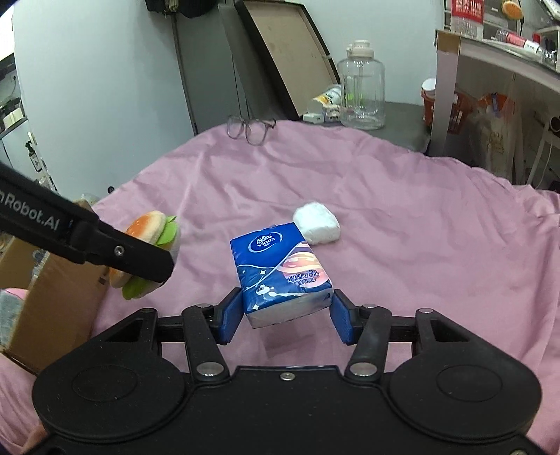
Any idea how far the surface at x=301, y=131 is from the surface at x=395, y=137?
Looks like 230 mm.
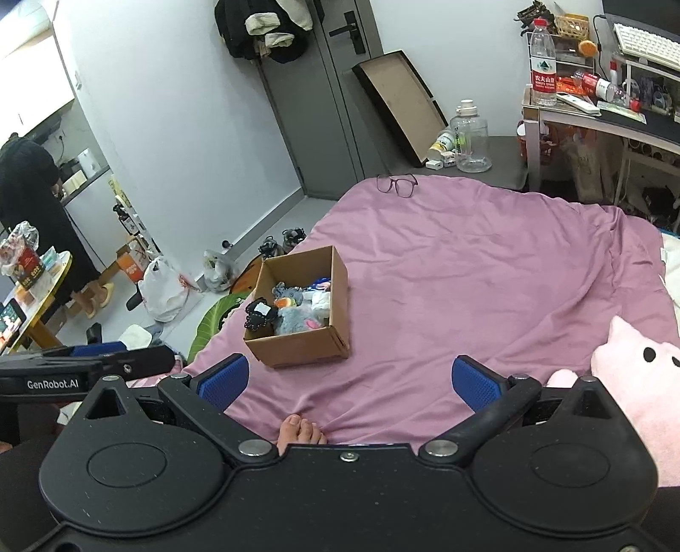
Any idea how far the surface at x=312, y=190 is from the surface at x=558, y=46?
Looks like 1640 mm.
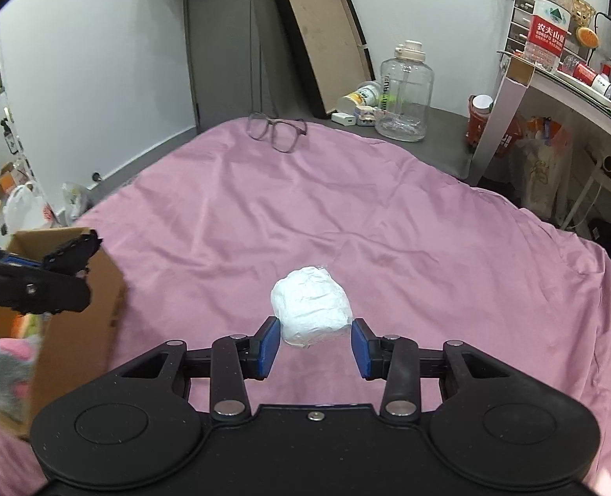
Any idea how far the surface at x=179, y=190 is from the surface at x=226, y=97?
Looks like 1105 mm.
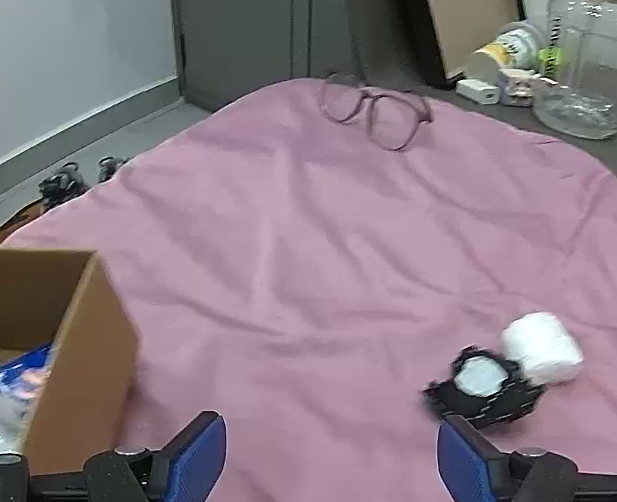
Any idea how far the surface at x=329, y=129 is from the surface at x=425, y=307?
Looks like 249 mm.
